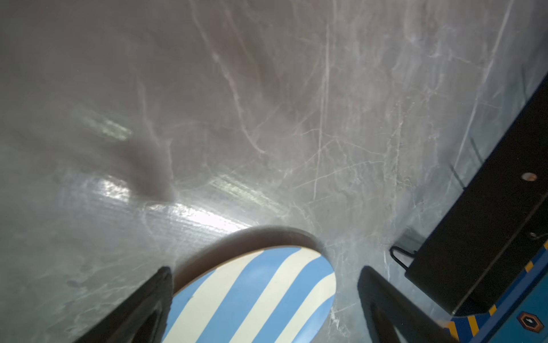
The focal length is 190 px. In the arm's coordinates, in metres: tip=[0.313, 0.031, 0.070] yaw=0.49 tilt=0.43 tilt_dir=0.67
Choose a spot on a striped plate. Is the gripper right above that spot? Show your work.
Striped plate: at (263, 299)
Where the gripper would land: (237, 214)
Error right in the image ≈ 0.018 m
Error up in the image ≈ -0.094 m
Image right, in the arm's axes = (cos(yaw), sin(yaw)) = (cos(0.49), sin(0.49)) = (0.882, 0.471)
Image up, in the arm's axes = (-sin(yaw), cos(yaw)) = (-0.471, 0.882)
Move = error right × image right + error up × image up = 0.018 × (0.882, 0.471) + (-0.094) × (-0.471, 0.882) = (0.060, -0.074) m
New position = tip + move = (0.313, 0.031) + (0.060, -0.074) = (0.373, -0.043) m
Length of the move = √(0.060² + (-0.074)²) = 0.095 m
Lined up (within 0.02 m)? 0.095 ≥ 0.02, so no
